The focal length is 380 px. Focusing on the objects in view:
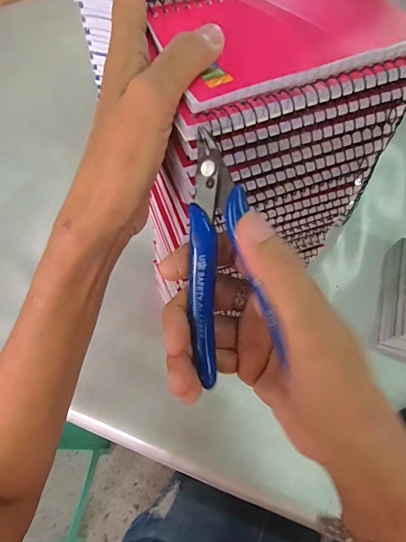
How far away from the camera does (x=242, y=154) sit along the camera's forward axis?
0.215 metres

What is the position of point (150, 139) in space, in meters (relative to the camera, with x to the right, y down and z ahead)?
(-0.025, -0.061, 0.184)

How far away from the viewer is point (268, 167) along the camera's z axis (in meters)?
0.228

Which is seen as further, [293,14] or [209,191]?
[293,14]

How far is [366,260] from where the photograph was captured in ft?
1.649

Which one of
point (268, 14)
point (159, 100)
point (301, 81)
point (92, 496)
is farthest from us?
point (92, 496)

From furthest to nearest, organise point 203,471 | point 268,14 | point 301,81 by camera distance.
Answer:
1. point 203,471
2. point 268,14
3. point 301,81

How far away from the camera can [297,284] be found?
164mm

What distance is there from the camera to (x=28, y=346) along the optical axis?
22.0 centimetres

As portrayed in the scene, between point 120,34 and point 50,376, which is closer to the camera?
point 120,34

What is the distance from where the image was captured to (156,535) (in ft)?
1.534

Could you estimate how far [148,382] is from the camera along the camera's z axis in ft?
1.294

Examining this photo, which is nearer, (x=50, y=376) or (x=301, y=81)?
(x=301, y=81)

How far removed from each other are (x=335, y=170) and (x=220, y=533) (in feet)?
1.561

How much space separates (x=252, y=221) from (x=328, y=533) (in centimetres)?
19.0

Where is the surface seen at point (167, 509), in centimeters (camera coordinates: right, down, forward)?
(-5.0, 33.5, 50.6)

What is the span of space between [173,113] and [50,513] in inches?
45.26

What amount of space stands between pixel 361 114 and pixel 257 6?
3.39 inches

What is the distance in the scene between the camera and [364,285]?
48.3 centimetres

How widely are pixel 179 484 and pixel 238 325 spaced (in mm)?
438

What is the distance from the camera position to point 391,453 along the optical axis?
0.529 ft

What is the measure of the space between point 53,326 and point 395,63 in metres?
0.231

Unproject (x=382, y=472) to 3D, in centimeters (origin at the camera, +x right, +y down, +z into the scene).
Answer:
(7.8, 8.7, 16.0)
